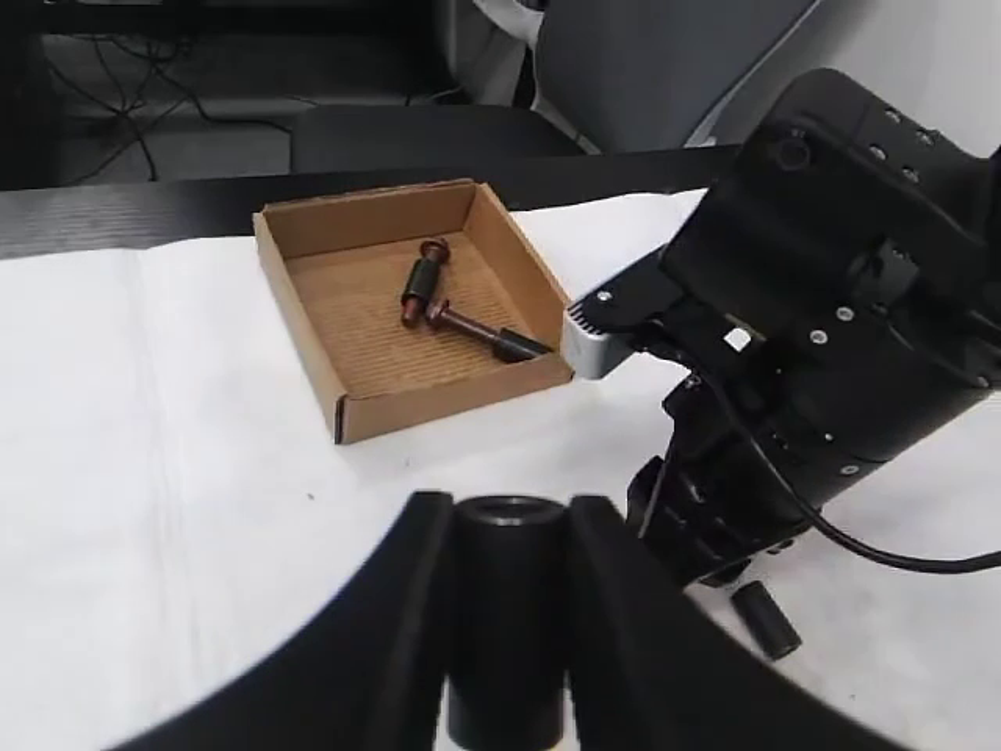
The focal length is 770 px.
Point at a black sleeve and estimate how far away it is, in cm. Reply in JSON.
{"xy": [504, 626], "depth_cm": 10.2}
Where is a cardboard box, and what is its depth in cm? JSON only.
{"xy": [454, 391], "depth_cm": 41.9}
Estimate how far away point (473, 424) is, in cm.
43.6
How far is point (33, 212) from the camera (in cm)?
48.7
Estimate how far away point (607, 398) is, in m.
0.470
